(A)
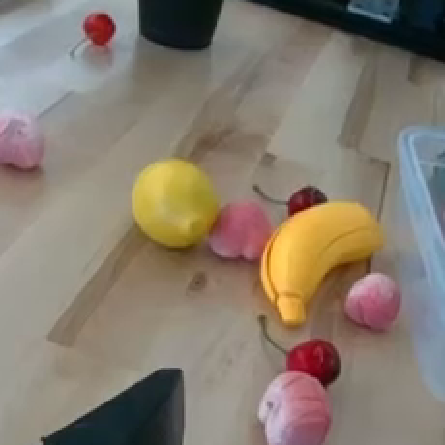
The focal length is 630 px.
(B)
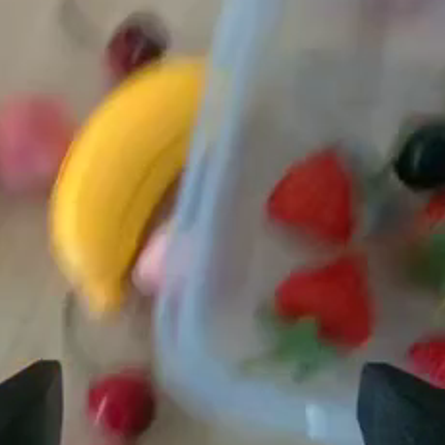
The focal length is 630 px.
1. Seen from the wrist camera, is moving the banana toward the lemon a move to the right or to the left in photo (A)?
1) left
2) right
1
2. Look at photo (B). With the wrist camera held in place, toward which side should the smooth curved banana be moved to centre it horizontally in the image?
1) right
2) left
1
